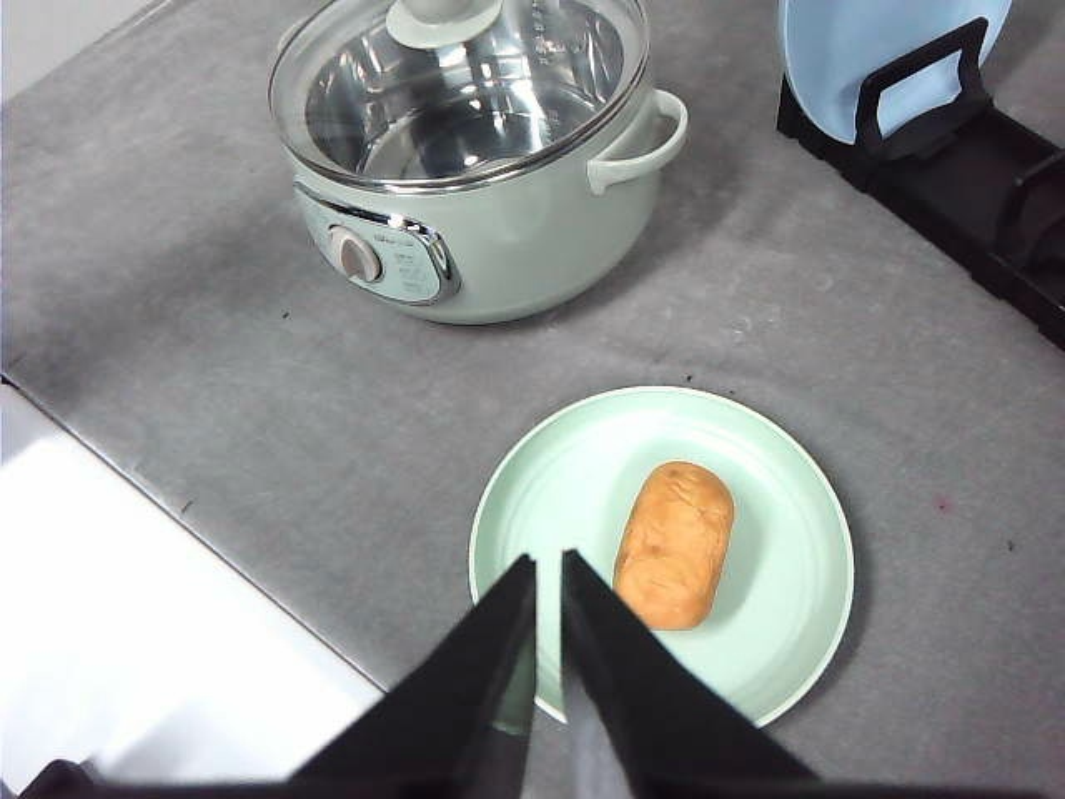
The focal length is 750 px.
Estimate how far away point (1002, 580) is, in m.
0.388
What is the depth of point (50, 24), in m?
0.781
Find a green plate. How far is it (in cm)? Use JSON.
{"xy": [563, 490], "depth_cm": 44.2}
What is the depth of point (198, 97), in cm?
72.6
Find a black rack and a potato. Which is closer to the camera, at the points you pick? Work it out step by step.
Black rack: pixel (962, 173), depth ≈ 53.0 cm
Potato: pixel (671, 556), depth ≈ 36.3 cm
Depths: 36.3 < 53.0
Closer: potato
